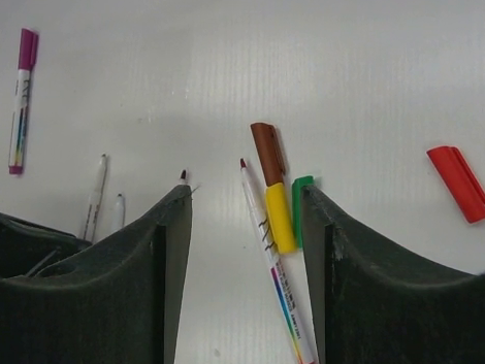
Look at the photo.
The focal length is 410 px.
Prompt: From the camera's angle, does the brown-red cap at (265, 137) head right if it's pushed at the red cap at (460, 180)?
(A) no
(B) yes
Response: B

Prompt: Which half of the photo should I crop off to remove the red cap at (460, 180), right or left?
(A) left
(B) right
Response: B

